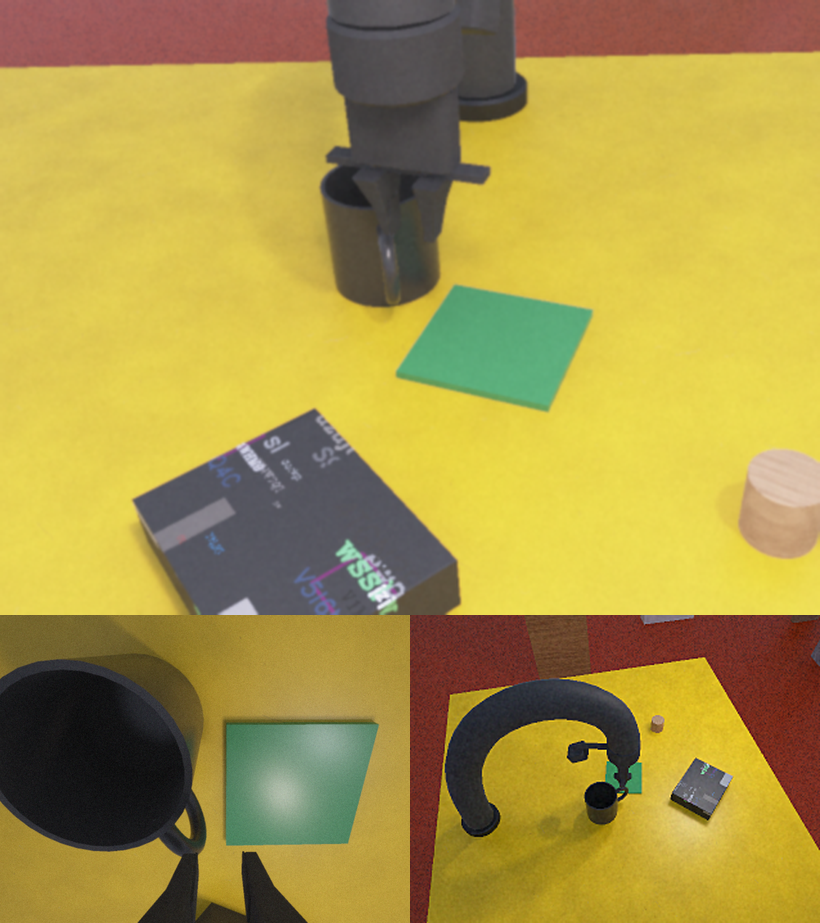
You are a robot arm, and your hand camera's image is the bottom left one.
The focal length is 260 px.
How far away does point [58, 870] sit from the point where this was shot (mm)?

Roughly 234 mm from the viewpoint.

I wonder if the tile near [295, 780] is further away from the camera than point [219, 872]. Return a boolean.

false

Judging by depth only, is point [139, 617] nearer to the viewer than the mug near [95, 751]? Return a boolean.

true

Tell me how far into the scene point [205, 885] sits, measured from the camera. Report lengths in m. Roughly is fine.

Maybe 0.24 m.

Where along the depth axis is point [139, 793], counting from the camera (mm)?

157 mm or so.

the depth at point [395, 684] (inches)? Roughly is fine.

Looks like 6 in.

